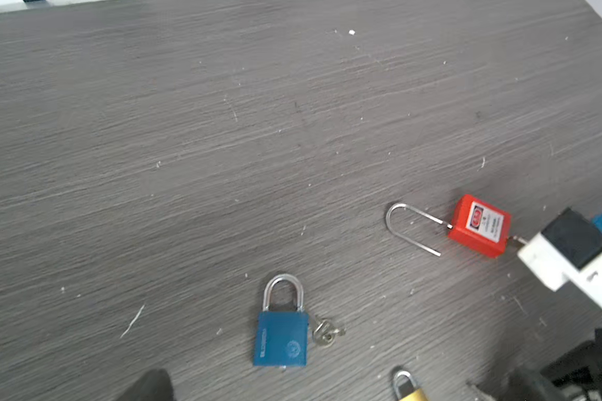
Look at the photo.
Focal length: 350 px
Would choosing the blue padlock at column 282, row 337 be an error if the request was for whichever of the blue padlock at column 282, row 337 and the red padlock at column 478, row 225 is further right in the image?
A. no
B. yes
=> B
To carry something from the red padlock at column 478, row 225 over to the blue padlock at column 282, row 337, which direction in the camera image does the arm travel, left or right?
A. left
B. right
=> A
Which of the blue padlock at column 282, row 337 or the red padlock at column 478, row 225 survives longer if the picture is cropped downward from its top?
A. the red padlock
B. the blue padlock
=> B
